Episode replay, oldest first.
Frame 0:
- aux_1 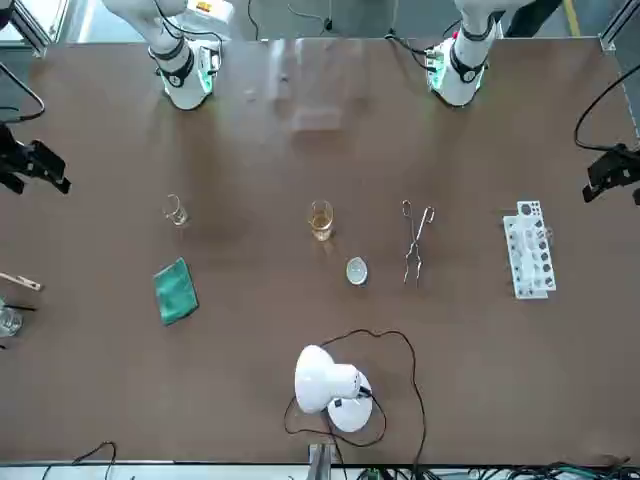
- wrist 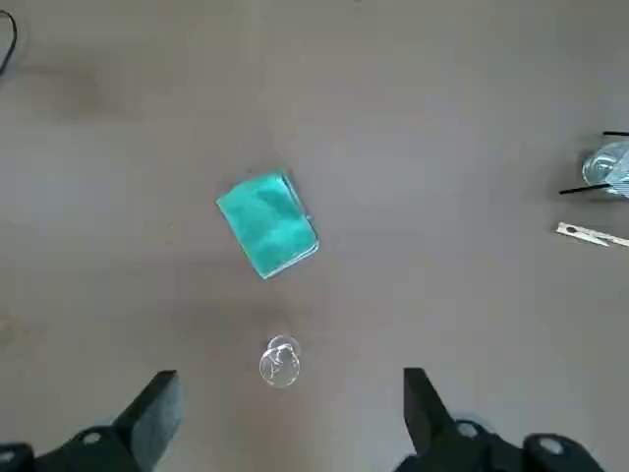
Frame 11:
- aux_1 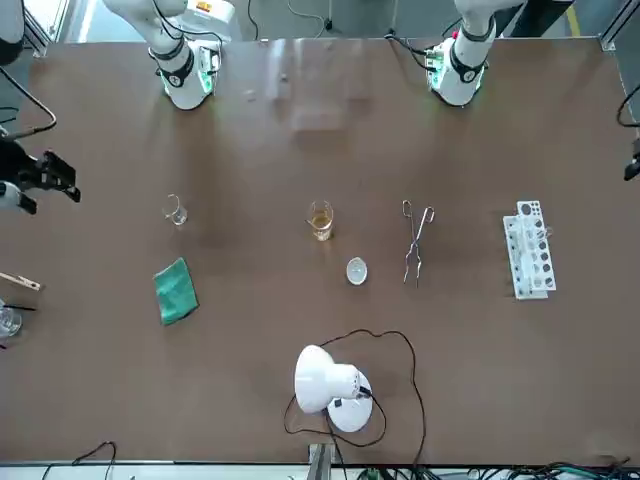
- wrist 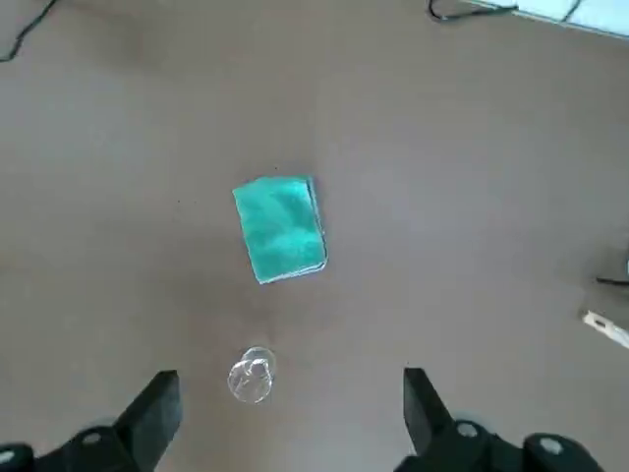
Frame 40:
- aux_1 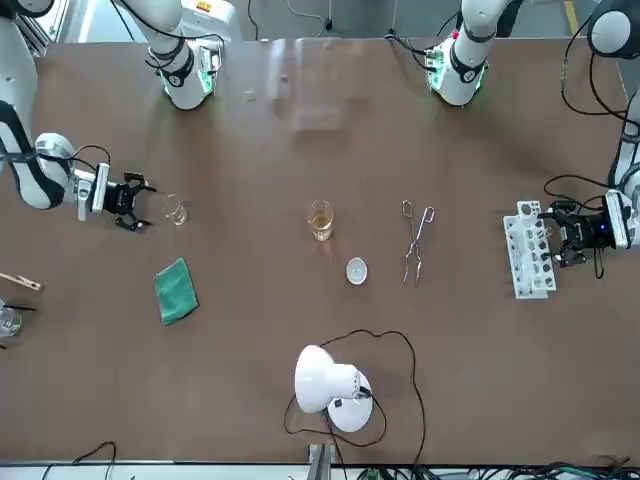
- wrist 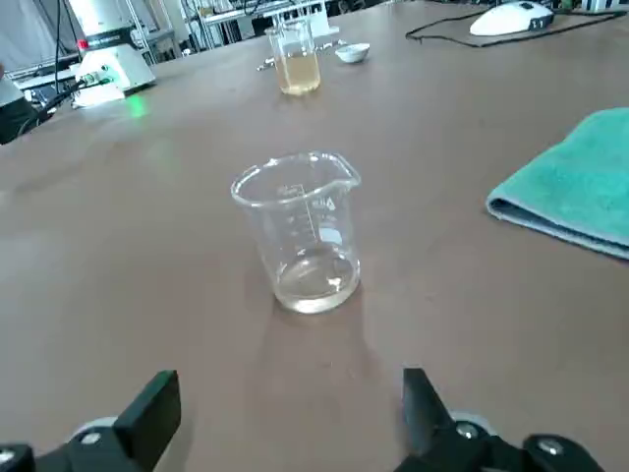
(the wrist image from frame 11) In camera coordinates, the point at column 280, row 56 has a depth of 0.560 meters.
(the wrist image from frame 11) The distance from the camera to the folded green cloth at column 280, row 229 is 0.557 meters.
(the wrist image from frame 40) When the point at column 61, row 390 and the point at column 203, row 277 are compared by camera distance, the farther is the point at column 203, row 277.
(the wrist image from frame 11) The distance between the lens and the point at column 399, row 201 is 0.563 meters.
